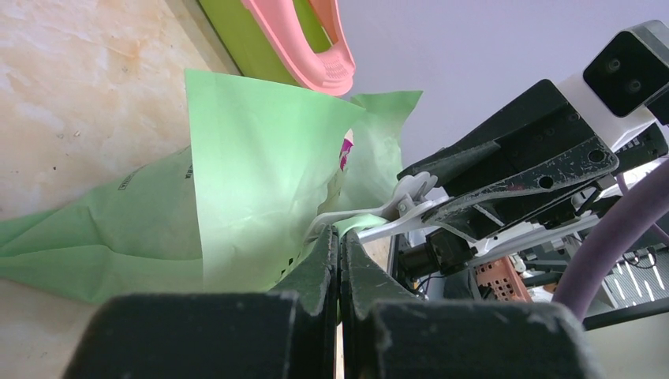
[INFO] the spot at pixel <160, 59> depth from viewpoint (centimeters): 34.6
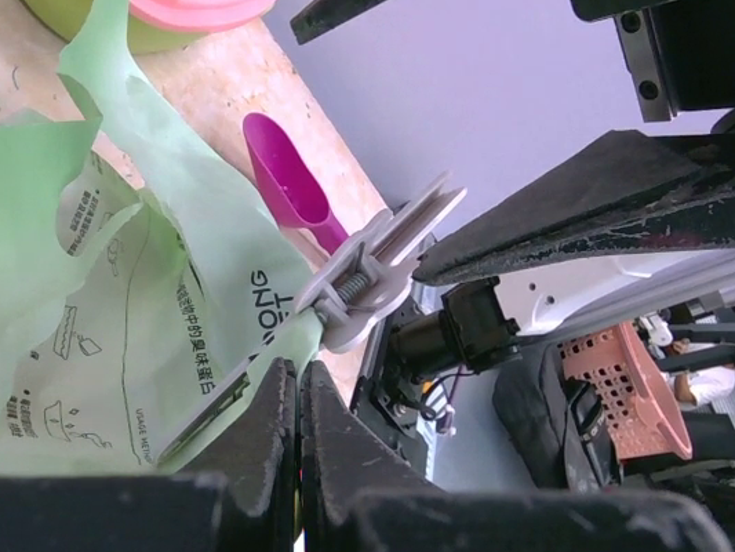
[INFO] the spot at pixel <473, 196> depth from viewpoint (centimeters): 89.3
